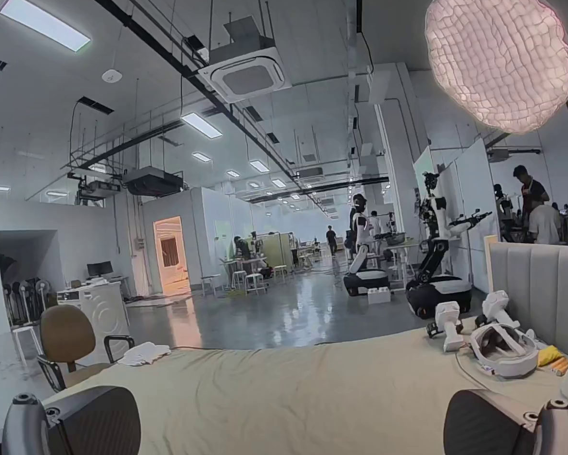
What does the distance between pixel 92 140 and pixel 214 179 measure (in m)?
4.132

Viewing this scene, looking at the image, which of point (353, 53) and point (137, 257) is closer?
point (353, 53)

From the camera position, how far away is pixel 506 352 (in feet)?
2.093

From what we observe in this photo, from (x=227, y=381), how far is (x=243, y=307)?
158.15 inches

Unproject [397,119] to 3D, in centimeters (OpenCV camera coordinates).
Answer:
(270.0, -265.8, 595.8)

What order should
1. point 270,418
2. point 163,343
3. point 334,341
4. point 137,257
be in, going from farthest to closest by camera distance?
point 137,257
point 163,343
point 334,341
point 270,418

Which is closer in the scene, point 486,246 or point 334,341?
point 486,246

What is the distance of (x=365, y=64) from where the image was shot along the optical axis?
5.925 meters

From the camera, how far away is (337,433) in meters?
0.539

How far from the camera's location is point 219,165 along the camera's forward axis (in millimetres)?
8414

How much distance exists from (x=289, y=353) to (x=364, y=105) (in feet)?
24.705

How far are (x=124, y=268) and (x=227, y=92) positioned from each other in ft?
20.487

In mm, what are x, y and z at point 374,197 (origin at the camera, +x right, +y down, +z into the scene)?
(2661, -912, 7813)

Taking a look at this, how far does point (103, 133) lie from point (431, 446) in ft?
29.833

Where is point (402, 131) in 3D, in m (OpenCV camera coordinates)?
(2.793, -2.357, 5.932)

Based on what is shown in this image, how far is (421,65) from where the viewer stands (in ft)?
19.253

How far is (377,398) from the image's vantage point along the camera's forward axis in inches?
26.08

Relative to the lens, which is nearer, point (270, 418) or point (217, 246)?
point (270, 418)

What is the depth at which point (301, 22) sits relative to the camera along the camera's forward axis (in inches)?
175.22

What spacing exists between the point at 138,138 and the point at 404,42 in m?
6.254

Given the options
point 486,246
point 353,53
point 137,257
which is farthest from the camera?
point 137,257

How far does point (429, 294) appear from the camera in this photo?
96.23 inches

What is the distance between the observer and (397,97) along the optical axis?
5.951m
